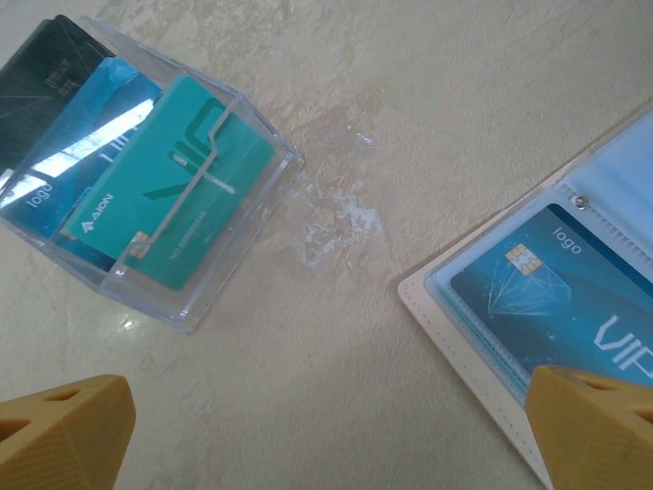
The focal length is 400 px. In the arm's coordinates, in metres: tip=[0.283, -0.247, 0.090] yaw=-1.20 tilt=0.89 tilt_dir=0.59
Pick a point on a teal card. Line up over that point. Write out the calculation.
Teal card: pixel (174, 195)
Spot straight below the gripper: (372, 398)
Gap right in the picture ≈ -0.083 m
Gap up in the picture ≈ 0.086 m
Picture right, in the arm's axes = (cos(yaw), sin(yaw)) = (cos(-1.20), sin(-1.20)) = (0.362, -0.932)
Picture up, in the arm's axes = (-sin(yaw), cos(yaw)) = (0.932, 0.362)
Move = gap right × picture right + gap up × picture up = -0.083 × (0.362, -0.932) + 0.086 × (0.932, 0.362) = (0.050, 0.108) m
New position = tip + move = (0.283, -0.247) + (0.050, 0.108) = (0.333, -0.139) m
Distance to move = √(0.050² + 0.108²) = 0.119 m
Lined up before moving (within 0.02 m)? 0.119 ≥ 0.02, so no
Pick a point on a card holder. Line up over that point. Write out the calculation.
Card holder: pixel (480, 327)
Spot straight below the gripper: (372, 398)
Gap right in the picture ≈ 0.043 m
Gap up in the picture ≈ 0.025 m
Picture right, in the arm's axes = (cos(yaw), sin(yaw)) = (cos(-1.20), sin(-1.20)) = (0.362, -0.932)
Picture up, in the arm's axes = (-sin(yaw), cos(yaw)) = (0.932, 0.362)
Move = gap right × picture right + gap up × picture up = 0.043 × (0.362, -0.932) + 0.025 × (0.932, 0.362) = (0.039, -0.031) m
New position = tip + move = (0.283, -0.247) + (0.039, -0.031) = (0.322, -0.278) m
Distance to move = √(0.039² + (-0.031)²) = 0.050 m
Lined up before moving (within 0.02 m)? 0.050 ≥ 0.02, so no
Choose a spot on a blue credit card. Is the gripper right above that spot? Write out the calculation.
Blue credit card: pixel (551, 287)
Spot straight below the gripper: (372, 398)
Gap right in the picture ≈ 0.071 m
Gap up in the picture ≈ 0.038 m
Picture right, in the arm's axes = (cos(yaw), sin(yaw)) = (cos(-1.20), sin(-1.20)) = (0.362, -0.932)
Picture up, in the arm's axes = (-sin(yaw), cos(yaw)) = (0.932, 0.362)
Move = gap right × picture right + gap up × picture up = 0.071 × (0.362, -0.932) + 0.038 × (0.932, 0.362) = (0.061, -0.052) m
New position = tip + move = (0.283, -0.247) + (0.061, -0.052) = (0.344, -0.299) m
Distance to move = √(0.061² + (-0.052)²) = 0.080 m
Lined up (within 0.02 m)? 0.080 ≥ 0.02, so no
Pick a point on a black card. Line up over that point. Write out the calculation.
Black card: pixel (46, 71)
Spot straight below the gripper: (372, 398)
Gap right in the picture ≈ -0.136 m
Gap up in the picture ≈ 0.139 m
Picture right, in the arm's axes = (cos(yaw), sin(yaw)) = (cos(-1.20), sin(-1.20)) = (0.362, -0.932)
Picture up, in the arm's axes = (-sin(yaw), cos(yaw)) = (0.932, 0.362)
Move = gap right × picture right + gap up × picture up = -0.136 × (0.362, -0.932) + 0.139 × (0.932, 0.362) = (0.080, 0.177) m
New position = tip + move = (0.283, -0.247) + (0.080, 0.177) = (0.363, -0.070) m
Distance to move = √(0.080² + 0.177²) = 0.194 m
Lined up before moving (within 0.02 m)? 0.194 ≥ 0.02, so no
